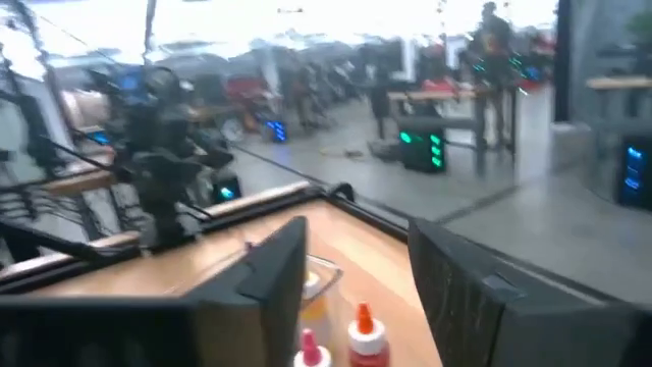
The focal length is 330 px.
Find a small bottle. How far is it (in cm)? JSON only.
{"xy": [368, 341], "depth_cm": 25.6}
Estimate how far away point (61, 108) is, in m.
2.348
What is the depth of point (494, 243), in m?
2.023
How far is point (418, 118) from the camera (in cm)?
349.8
